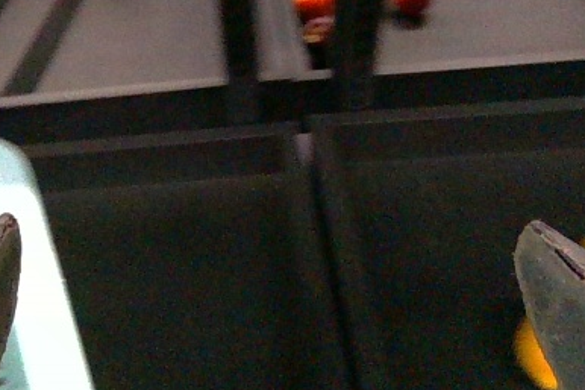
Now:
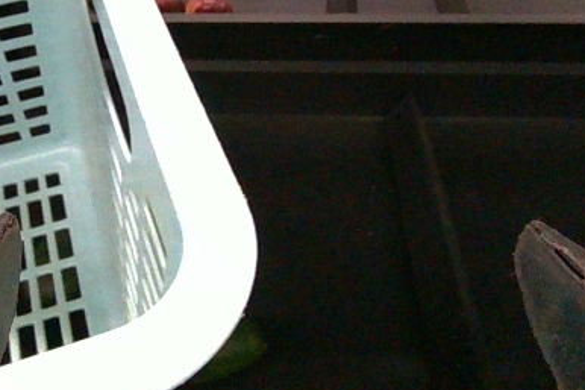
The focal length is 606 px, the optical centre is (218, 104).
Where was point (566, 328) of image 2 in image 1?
on the gripper
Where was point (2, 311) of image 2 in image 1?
on the gripper
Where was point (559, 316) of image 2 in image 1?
on the gripper
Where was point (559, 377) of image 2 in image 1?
on the gripper
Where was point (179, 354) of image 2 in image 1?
out of view
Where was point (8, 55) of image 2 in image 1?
out of view
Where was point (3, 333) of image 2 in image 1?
on the gripper
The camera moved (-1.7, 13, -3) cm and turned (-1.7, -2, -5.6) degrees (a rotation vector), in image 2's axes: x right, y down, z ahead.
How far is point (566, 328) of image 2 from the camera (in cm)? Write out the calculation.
In image 1: it moves with the camera, so can't triangulate
Depth by eye ≈ 8.7 cm
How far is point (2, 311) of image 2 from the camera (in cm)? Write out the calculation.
In image 1: it moves with the camera, so can't triangulate
Depth by eye ≈ 9.2 cm
